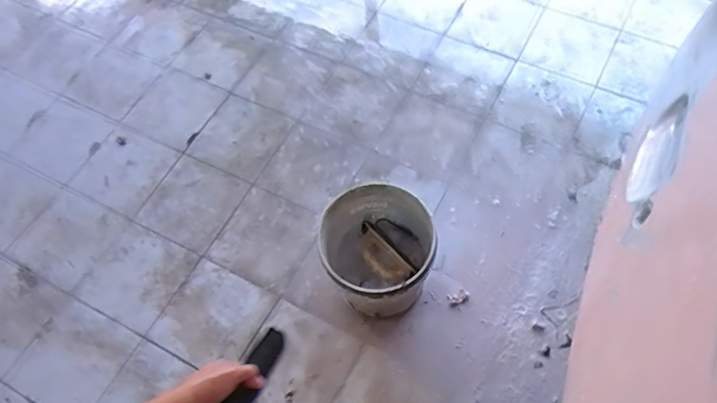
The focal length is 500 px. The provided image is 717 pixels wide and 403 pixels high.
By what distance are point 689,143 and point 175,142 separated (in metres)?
1.689

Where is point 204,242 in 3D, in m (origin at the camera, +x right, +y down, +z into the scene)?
(-0.505, 0.138, 1.670)

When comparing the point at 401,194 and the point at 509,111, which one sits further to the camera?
the point at 509,111

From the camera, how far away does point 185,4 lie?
2.227 meters

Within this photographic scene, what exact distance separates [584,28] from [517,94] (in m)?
0.418

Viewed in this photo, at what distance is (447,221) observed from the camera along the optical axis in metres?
1.609

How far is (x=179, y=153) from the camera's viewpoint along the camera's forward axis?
182.6 cm

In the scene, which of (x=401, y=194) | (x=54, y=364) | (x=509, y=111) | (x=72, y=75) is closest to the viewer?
(x=401, y=194)

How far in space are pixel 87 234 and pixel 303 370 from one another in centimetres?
89.5

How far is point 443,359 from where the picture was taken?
1400 mm

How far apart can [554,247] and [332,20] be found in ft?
4.152

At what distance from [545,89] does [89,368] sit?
5.833 ft

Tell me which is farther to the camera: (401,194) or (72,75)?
(72,75)

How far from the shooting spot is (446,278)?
5.005 ft

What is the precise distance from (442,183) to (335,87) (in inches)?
23.84

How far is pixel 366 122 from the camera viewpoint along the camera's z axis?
1813 millimetres

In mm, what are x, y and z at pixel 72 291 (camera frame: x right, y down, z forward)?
(-904, 290, 1609)

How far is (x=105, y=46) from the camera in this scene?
2210 millimetres

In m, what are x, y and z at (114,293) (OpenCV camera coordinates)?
(-0.776, 0.296, 1.613)

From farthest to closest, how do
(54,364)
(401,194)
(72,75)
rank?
(72,75), (54,364), (401,194)

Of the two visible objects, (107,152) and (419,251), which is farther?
(107,152)

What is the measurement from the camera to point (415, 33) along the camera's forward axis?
1.977 meters

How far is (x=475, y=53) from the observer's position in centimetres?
191.6
